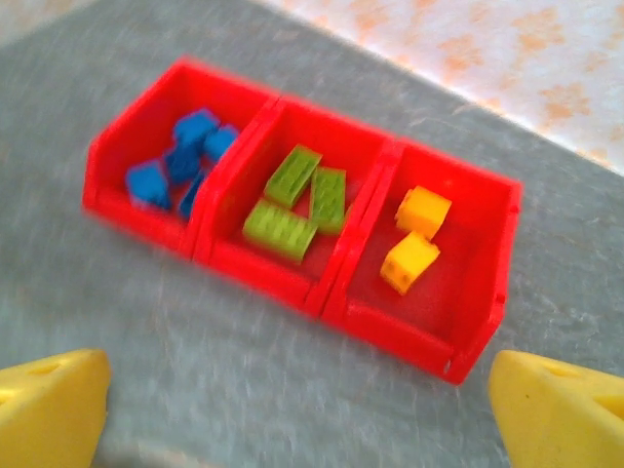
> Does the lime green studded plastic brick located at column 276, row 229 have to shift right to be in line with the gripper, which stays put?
Yes.
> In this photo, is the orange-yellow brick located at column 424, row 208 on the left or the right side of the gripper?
Right.
